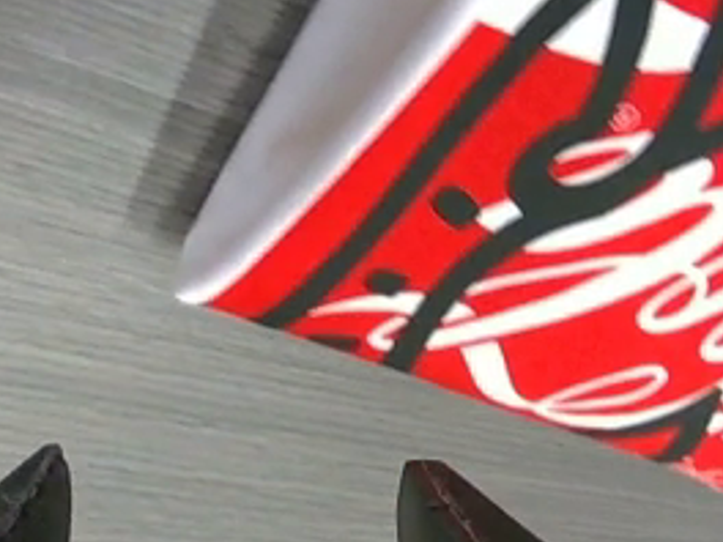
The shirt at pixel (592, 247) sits two hundred twenty-six millimetres from the camera.
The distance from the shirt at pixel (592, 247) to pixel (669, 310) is thirty-two millimetres.
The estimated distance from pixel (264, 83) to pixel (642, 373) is one hundred thirteen millimetres.
